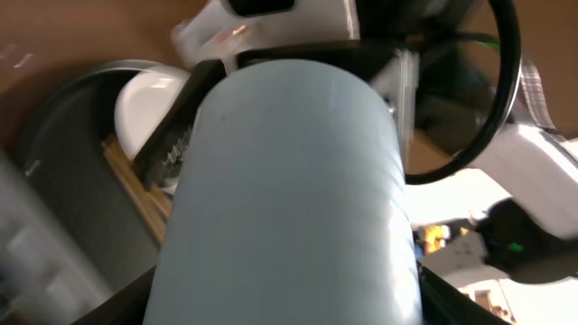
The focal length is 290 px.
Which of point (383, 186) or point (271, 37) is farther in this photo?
point (271, 37)

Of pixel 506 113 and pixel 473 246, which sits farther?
pixel 473 246

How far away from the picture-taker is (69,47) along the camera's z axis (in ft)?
1.117

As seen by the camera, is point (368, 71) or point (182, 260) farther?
point (368, 71)

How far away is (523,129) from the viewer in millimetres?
237

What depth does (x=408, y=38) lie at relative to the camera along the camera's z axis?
18.2 cm

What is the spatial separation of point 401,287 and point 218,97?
0.071m

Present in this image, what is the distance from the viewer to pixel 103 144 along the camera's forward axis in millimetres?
332

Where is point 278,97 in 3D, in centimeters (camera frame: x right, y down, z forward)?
(-0.3, -1.8, 7.9)

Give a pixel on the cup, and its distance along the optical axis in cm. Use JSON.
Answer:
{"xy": [289, 199], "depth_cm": 6.4}

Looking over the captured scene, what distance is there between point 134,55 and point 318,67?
1.368 feet

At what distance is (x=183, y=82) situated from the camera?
17.95 inches

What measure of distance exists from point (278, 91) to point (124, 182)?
0.324m

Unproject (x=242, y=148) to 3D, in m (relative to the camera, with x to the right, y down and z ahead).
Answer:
(-0.012, -0.004, 0.073)

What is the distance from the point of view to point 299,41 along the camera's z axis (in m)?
0.159

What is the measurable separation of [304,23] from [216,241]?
0.130m

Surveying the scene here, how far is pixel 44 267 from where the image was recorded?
0.643ft

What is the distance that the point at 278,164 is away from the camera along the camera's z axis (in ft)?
0.224
